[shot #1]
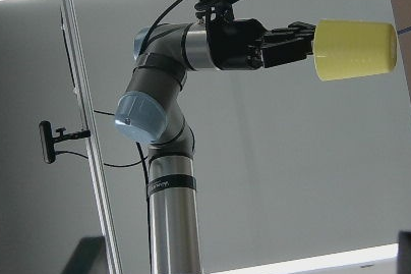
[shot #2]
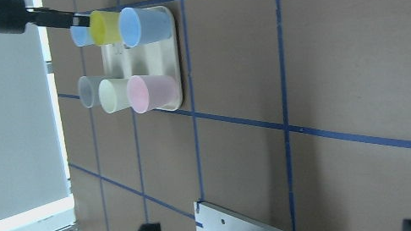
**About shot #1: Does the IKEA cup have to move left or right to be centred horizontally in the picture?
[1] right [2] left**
[2]

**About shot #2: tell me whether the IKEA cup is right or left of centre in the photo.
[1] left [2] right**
[1]

